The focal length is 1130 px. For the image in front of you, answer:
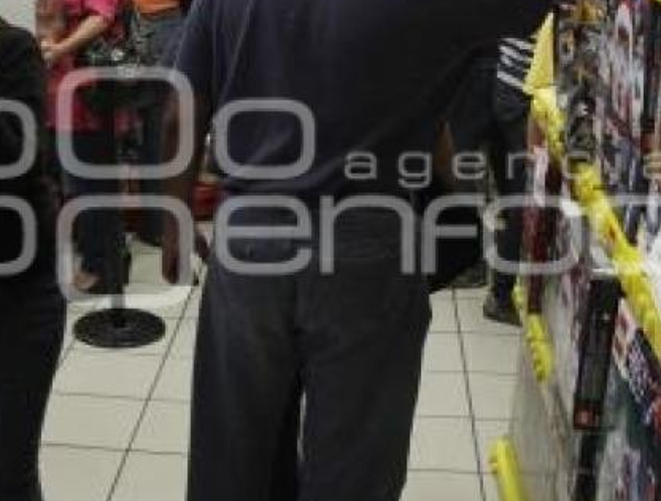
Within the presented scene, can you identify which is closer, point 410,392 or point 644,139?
point 644,139

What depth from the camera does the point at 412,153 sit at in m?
2.29

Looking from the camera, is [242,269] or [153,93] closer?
[242,269]

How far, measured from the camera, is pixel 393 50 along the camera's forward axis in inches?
83.9

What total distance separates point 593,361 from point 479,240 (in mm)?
832

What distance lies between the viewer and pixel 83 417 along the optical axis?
388 centimetres

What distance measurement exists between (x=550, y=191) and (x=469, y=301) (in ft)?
8.17

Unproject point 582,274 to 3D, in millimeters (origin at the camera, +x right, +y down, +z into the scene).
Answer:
(467, 44, 2090)

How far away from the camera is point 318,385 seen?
94.0 inches

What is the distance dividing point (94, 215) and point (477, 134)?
1.63 meters

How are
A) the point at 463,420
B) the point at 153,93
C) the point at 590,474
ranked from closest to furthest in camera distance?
1. the point at 590,474
2. the point at 463,420
3. the point at 153,93

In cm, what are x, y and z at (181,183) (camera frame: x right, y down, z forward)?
(-33, -15, 251)

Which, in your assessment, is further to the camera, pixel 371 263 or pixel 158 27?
pixel 158 27

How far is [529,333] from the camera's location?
8.93ft

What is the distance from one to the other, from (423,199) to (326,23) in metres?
0.50

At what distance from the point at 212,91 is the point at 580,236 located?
2.65ft

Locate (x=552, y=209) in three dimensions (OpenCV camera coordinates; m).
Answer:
(0.50, -0.09, 2.53)

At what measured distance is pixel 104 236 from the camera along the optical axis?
473 centimetres

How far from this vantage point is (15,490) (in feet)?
8.07

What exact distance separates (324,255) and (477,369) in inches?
86.0

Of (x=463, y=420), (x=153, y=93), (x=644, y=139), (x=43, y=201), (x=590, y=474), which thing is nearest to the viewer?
(x=644, y=139)

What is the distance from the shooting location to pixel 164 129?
244 centimetres

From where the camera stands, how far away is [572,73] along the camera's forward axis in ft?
7.54
